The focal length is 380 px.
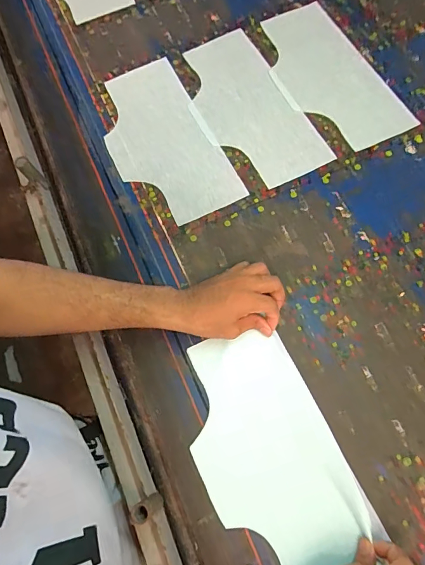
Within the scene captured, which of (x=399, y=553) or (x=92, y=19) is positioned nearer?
(x=399, y=553)

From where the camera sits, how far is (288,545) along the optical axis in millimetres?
429

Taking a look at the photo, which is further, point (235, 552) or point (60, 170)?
point (60, 170)

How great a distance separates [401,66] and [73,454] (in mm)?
791

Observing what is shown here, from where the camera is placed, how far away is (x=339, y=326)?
51.9 cm

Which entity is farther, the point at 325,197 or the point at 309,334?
the point at 325,197

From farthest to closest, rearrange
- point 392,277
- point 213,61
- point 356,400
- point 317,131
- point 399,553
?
point 213,61 → point 317,131 → point 392,277 → point 356,400 → point 399,553

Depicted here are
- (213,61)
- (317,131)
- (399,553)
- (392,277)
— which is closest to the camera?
(399,553)

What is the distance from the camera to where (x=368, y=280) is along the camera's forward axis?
1.774 feet

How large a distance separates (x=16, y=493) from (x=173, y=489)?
25.6 cm

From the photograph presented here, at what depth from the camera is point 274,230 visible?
1.874 feet

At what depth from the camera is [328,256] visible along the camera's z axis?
554mm

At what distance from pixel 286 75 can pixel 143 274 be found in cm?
44.0

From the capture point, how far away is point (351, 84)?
659 mm

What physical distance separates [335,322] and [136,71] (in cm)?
56.1

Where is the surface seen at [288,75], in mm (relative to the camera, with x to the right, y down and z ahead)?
(133, -365, 670)

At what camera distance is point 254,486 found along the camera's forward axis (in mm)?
446

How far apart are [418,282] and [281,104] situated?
364mm

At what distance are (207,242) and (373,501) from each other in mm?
396

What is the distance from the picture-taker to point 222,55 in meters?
0.70

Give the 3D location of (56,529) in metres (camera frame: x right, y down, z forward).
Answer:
(-0.130, 0.206, 0.310)

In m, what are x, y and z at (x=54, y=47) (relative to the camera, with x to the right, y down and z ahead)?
(-0.296, -0.440, 0.709)

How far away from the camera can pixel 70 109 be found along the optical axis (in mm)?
675
